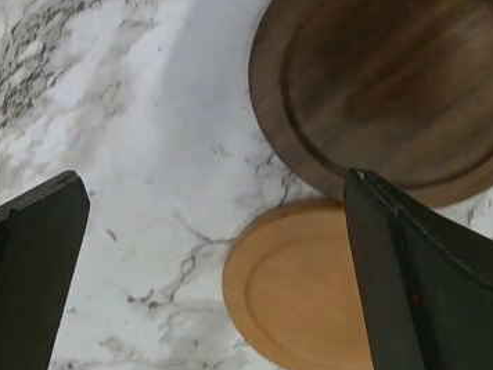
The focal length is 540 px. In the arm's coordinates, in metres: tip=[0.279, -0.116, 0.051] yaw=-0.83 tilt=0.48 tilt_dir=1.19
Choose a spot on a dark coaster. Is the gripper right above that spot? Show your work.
Dark coaster: pixel (409, 58)
Going straight down, the gripper lands at: (243, 121)
Gap right in the image ≈ 0.050 m
Gap up in the image ≈ 0.028 m
Image right, in the arm's axes = (cos(yaw), sin(yaw)) = (cos(-0.83), sin(-0.83)) = (0.675, -0.738)
Image up, in the arm's axes = (-sin(yaw), cos(yaw)) = (0.738, 0.675)
Move = gap right · image right + gap up · image up = 0.050 · (0.675, -0.738) + 0.028 · (0.738, 0.675) = (0.054, -0.018) m
New position = tip + move = (0.279, -0.116) + (0.054, -0.018) = (0.333, -0.134) m
Length of the move = √(0.054² + (-0.018)²) = 0.057 m
Lined up (within 0.02 m)? 0.057 ≥ 0.02, so no
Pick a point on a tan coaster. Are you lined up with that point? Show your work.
Tan coaster: pixel (298, 287)
Going straight down, the gripper lands at: (243, 121)
Gap right in the image ≈ 0.022 m
Gap up in the image ≈ -0.065 m
Image right, in the arm's axes = (cos(yaw), sin(yaw)) = (cos(-0.83), sin(-0.83)) = (0.675, -0.738)
Image up, in the arm's axes = (-sin(yaw), cos(yaw)) = (0.738, 0.675)
Move = gap right · image right + gap up · image up = 0.022 · (0.675, -0.738) + (-0.065) · (0.738, 0.675) = (-0.033, -0.060) m
New position = tip + move = (0.279, -0.116) + (-0.033, -0.060) = (0.246, -0.176) m
Length of the move = √((-0.033)² + (-0.060)²) = 0.068 m
Lined up (within 0.02 m)? 0.068 ≥ 0.02, so no
